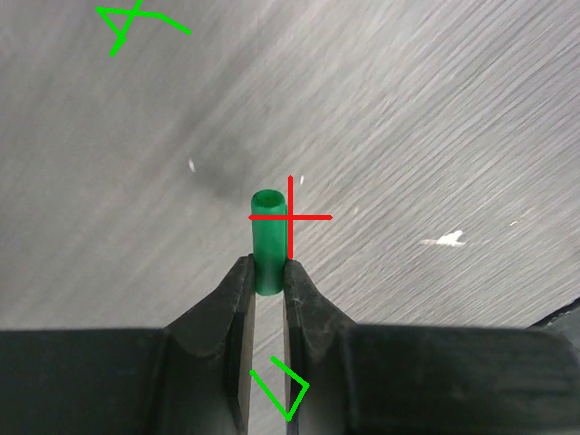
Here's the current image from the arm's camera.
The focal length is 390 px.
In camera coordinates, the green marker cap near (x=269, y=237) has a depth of 0.127 m.
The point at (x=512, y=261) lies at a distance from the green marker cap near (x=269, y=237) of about 0.150 m.
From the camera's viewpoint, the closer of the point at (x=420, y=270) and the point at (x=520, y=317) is the point at (x=420, y=270).
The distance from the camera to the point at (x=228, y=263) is 0.187 m.
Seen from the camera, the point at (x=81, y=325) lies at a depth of 0.199 m.
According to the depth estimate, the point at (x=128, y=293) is 0.190 m from the camera.
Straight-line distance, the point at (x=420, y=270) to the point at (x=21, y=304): 0.201 m.
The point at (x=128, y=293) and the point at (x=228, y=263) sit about 0.053 m from each other.
